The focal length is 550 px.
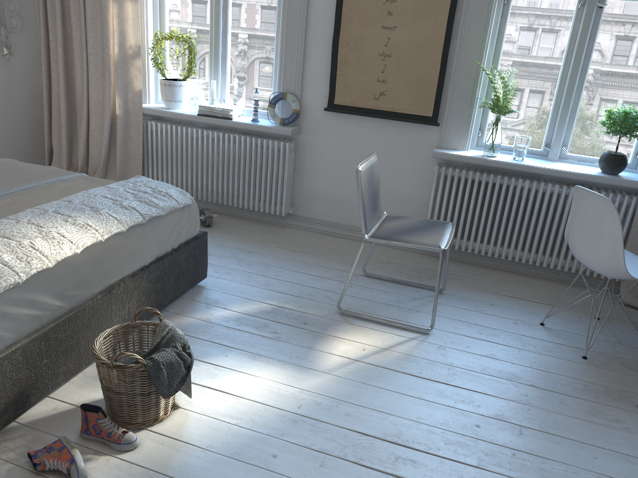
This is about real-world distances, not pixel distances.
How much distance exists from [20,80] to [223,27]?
170cm

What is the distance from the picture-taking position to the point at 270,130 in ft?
12.5

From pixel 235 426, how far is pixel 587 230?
1.88 meters

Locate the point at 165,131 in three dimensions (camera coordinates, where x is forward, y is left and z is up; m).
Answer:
(4.14, 1.15, 0.89)

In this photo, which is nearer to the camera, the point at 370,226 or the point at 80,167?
the point at 370,226

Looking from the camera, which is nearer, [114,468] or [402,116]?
[114,468]

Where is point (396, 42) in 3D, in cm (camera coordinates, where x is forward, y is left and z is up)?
(350, -49, 131)

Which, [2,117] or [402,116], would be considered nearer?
[402,116]

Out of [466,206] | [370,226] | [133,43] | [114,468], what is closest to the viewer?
[114,468]

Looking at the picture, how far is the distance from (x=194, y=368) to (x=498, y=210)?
2.18 metres

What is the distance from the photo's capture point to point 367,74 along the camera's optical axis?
11.9 ft

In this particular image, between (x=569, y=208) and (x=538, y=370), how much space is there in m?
1.24

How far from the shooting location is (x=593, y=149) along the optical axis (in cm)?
349

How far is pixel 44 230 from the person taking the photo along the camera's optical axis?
2.11m

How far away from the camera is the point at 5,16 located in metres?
4.06

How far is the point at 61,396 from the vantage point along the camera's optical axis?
2.14m

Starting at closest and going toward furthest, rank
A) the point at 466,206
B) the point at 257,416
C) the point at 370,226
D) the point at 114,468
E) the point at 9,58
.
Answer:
the point at 114,468 < the point at 257,416 < the point at 370,226 < the point at 466,206 < the point at 9,58

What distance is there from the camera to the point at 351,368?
2500 mm

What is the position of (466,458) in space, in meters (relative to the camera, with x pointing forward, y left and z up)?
(2.02, -0.54, -0.77)

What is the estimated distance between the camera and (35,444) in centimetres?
190

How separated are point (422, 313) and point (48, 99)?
3.24m

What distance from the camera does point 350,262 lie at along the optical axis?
363 centimetres

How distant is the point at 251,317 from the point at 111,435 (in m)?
1.05
